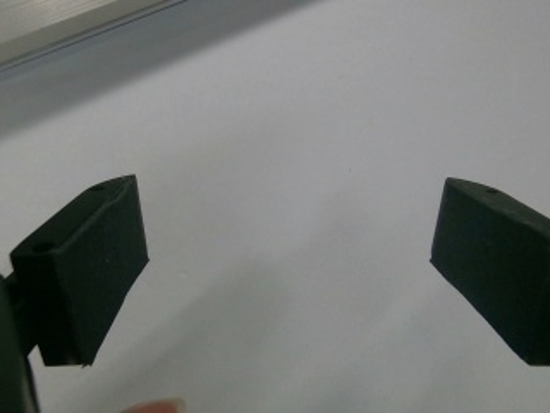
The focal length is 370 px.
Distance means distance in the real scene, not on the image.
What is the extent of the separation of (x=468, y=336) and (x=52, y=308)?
0.14m

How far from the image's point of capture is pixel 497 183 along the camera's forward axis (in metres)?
0.18

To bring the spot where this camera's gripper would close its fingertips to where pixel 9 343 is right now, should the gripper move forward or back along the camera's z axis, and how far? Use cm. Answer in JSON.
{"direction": "back", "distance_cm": 5.4}

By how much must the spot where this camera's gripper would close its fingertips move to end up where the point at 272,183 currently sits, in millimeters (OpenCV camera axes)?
(-3, -6, 61)

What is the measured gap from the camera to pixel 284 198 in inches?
6.52

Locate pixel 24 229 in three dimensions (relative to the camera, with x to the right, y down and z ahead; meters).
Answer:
(-0.102, 0.009, 0.148)

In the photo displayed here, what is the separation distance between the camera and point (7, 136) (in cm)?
17.0

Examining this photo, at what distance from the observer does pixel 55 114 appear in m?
0.18

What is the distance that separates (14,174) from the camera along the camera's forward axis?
0.16m

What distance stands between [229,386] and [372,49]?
0.20 meters

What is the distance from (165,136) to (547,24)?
254 mm

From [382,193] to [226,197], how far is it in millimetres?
71

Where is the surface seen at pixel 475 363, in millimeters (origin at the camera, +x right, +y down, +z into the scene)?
(73, 57, 137)

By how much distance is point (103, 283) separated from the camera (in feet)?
0.27

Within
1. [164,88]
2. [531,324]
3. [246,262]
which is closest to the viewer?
[531,324]

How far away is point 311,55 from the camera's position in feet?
0.70

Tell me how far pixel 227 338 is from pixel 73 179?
9.7 cm

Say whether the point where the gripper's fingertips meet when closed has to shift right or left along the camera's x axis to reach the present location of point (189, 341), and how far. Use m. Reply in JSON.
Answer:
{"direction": "left", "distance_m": 0.032}

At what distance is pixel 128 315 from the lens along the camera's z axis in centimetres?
13.5

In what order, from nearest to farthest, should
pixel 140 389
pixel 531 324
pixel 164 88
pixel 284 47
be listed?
1. pixel 531 324
2. pixel 140 389
3. pixel 164 88
4. pixel 284 47

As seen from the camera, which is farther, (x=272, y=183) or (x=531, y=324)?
(x=272, y=183)

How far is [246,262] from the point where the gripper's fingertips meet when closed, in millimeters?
51

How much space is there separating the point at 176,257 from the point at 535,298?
117mm

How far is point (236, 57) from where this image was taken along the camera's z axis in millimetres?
209

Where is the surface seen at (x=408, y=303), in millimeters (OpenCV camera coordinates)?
(52, 38, 146)

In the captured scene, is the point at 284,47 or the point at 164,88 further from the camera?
the point at 284,47
